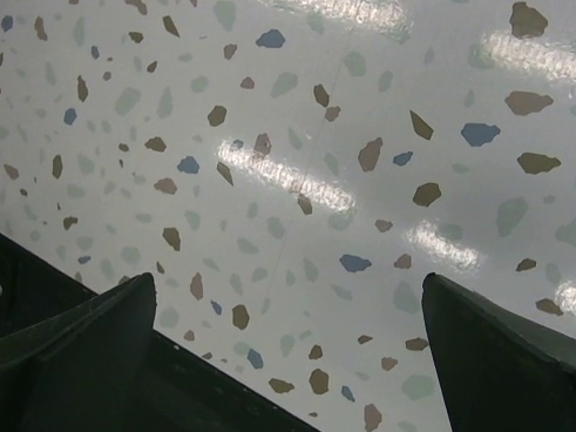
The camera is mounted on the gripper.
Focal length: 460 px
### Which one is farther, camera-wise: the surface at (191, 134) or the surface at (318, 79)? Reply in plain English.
Of the surface at (191, 134) and the surface at (318, 79), the more remote from the camera is the surface at (191, 134).

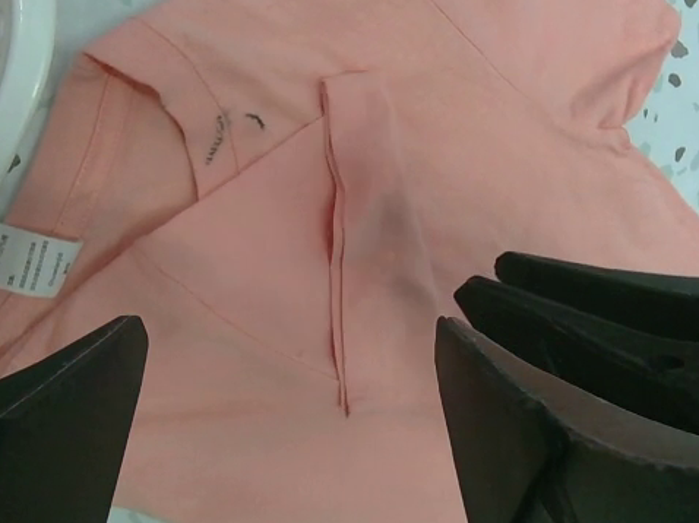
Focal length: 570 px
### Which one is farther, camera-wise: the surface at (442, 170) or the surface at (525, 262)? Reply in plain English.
Of the surface at (442, 170) and the surface at (525, 262), the more remote from the camera is the surface at (442, 170).

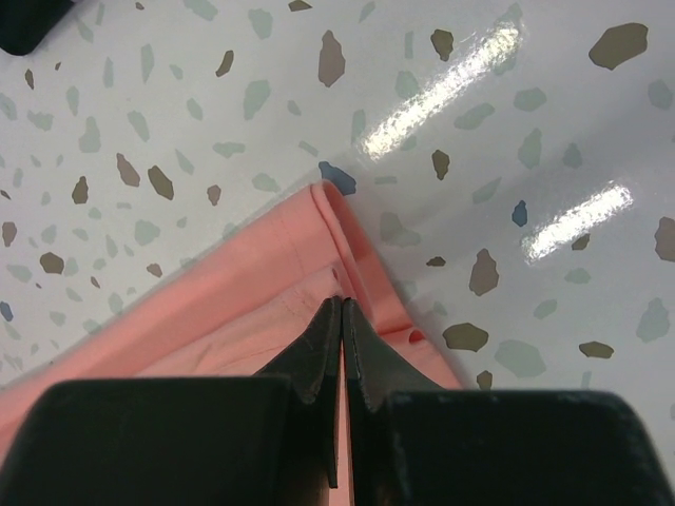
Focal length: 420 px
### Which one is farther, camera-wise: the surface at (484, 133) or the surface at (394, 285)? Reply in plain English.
Of the surface at (484, 133) and the surface at (394, 285), the more remote from the camera is the surface at (394, 285).

